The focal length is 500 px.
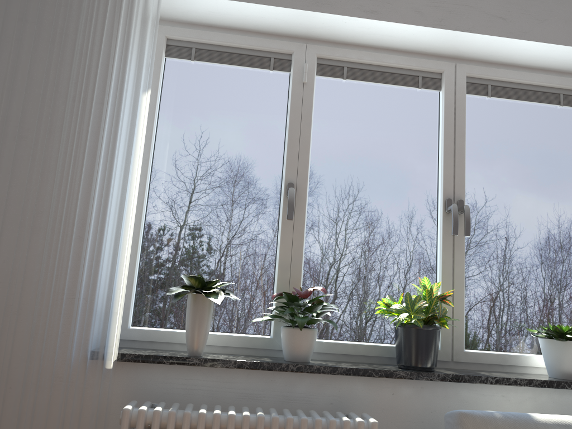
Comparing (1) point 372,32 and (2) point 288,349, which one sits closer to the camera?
(2) point 288,349

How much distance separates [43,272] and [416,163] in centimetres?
170

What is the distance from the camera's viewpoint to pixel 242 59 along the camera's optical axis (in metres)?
2.38

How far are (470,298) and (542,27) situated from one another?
51.6 inches

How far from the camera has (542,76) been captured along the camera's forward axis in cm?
252

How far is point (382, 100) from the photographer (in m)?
2.44

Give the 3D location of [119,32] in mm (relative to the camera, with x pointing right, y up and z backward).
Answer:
(-677, 773, -2011)

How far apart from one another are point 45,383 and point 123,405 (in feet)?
0.93

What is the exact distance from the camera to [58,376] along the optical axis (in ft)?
5.73

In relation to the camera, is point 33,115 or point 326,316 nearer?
point 33,115

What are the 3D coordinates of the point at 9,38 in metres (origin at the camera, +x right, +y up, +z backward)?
(-1.08, 0.72, -1.94)

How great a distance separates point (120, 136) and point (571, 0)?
2179 mm

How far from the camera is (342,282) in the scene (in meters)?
2.26

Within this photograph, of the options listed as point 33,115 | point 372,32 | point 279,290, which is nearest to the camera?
point 33,115

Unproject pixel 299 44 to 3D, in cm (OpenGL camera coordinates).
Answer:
(6, 87, -240)

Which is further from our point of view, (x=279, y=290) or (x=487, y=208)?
(x=487, y=208)

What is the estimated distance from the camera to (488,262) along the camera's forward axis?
236 centimetres

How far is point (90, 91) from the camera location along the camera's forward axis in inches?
76.7

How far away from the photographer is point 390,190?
2.37 m

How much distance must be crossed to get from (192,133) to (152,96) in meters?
0.24

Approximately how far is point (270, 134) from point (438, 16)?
0.94 metres

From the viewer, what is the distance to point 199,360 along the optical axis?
1.86m

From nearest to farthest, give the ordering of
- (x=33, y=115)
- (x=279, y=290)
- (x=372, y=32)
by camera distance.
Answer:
1. (x=33, y=115)
2. (x=279, y=290)
3. (x=372, y=32)
